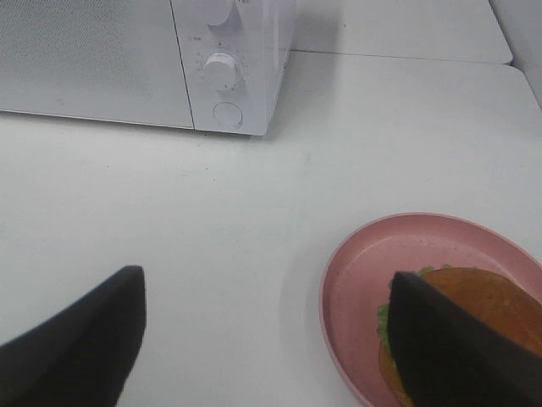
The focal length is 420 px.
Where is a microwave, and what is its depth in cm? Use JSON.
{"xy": [185, 64], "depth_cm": 46.1}
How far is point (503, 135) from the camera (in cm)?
52.5
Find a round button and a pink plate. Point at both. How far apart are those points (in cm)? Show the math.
Round button: at (229, 114), depth ≈ 50.5 cm
Pink plate: at (409, 241), depth ≈ 40.8 cm
Difference across the image ≈ 22.9 cm
Depth difference = 50.5 - 40.8 = 9.7 cm
Straight-line distance = √(difference across the image² + depth difference²) = √(22.9² + 9.7²) = 24.9 cm
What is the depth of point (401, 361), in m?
0.108
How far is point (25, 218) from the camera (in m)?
0.447
